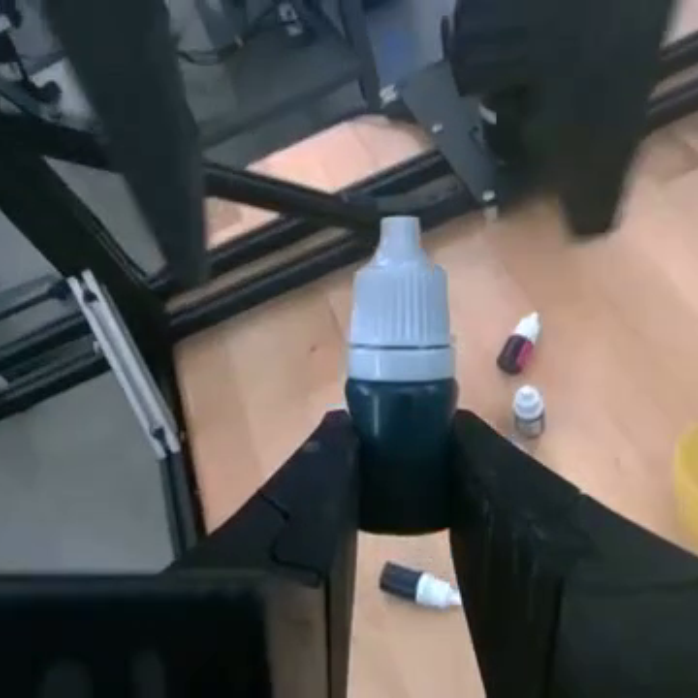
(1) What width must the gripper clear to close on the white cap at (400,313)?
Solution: 0.6 inches
